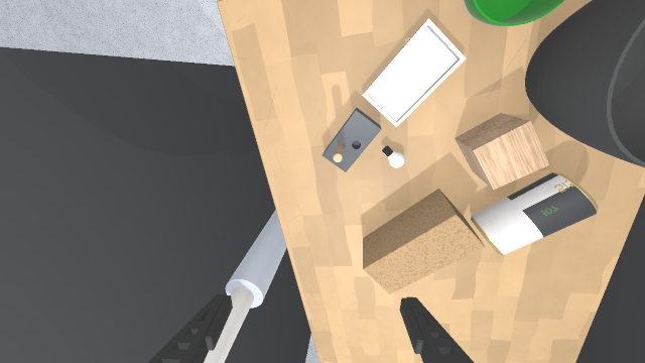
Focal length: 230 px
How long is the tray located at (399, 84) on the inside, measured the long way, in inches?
~4.0 in
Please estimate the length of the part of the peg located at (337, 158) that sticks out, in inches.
~2.2 in
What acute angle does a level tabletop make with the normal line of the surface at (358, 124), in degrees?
~90 degrees
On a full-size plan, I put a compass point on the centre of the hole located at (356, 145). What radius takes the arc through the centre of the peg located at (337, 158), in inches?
~0.8 in
